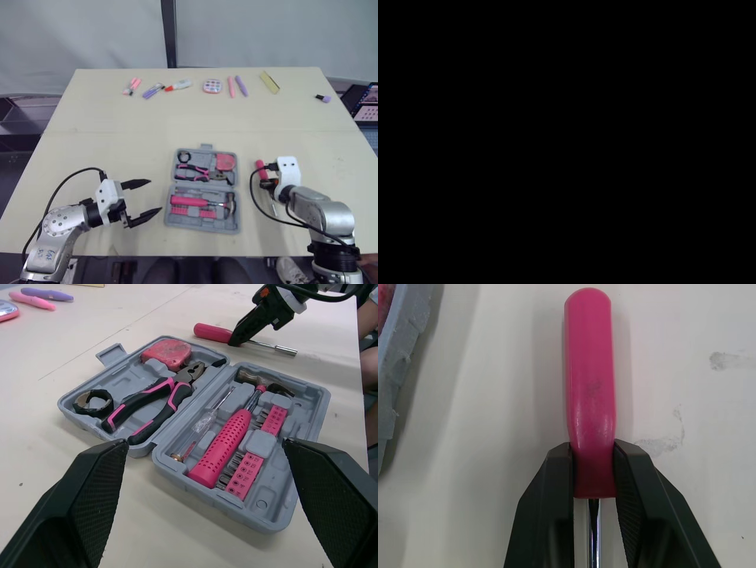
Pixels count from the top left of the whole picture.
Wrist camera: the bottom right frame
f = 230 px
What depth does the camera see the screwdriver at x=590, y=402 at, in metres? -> ~0.090 m
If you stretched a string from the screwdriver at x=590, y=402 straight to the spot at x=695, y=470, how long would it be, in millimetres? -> ~57 mm
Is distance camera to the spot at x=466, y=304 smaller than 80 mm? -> no
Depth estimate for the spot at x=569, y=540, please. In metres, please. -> ~0.061 m
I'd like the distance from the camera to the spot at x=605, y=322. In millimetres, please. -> ~94 mm
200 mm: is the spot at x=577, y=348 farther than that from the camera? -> no
